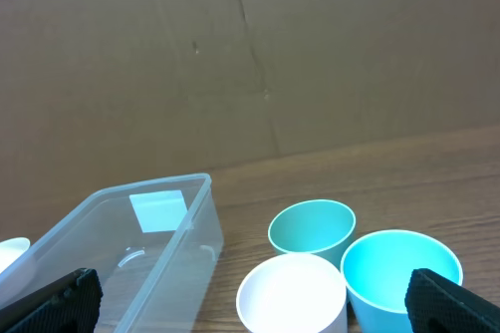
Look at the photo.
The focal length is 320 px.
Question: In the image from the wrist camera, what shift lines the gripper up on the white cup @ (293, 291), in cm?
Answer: 3.2 cm right; 10.9 cm down

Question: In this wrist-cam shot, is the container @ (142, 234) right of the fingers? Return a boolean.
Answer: False

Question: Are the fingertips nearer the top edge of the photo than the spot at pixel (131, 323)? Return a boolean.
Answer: True

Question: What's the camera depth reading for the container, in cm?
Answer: 46.7 cm

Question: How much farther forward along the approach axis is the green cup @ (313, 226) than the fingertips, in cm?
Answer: 20.2 cm

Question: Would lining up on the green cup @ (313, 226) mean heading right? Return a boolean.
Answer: True

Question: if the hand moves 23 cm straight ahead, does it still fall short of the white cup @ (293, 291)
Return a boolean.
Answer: False

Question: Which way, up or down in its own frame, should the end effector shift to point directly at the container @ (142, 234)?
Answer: Down

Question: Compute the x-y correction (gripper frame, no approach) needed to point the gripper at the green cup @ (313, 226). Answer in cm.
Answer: 6.3 cm right; 11.7 cm down

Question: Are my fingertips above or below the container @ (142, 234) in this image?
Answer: Below

